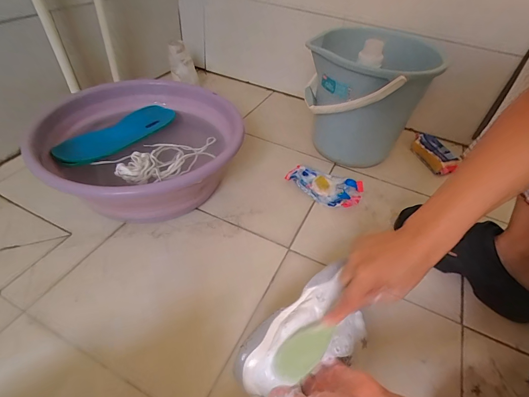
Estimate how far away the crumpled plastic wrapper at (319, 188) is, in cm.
69.0
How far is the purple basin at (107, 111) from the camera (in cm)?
62.5
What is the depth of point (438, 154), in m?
0.780
